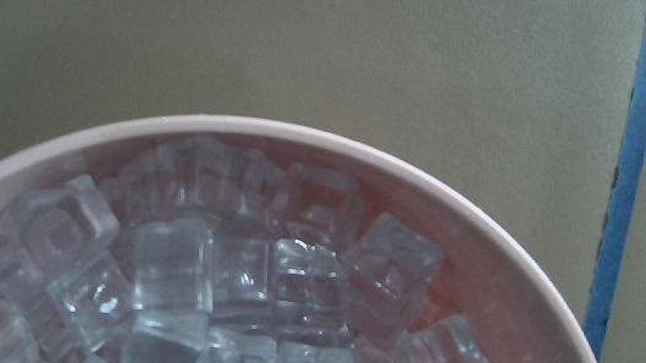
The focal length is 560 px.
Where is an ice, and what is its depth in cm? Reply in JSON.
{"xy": [172, 259], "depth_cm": 16.8}
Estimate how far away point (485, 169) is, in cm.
22.6
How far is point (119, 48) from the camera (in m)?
0.219
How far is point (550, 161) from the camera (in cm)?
22.6
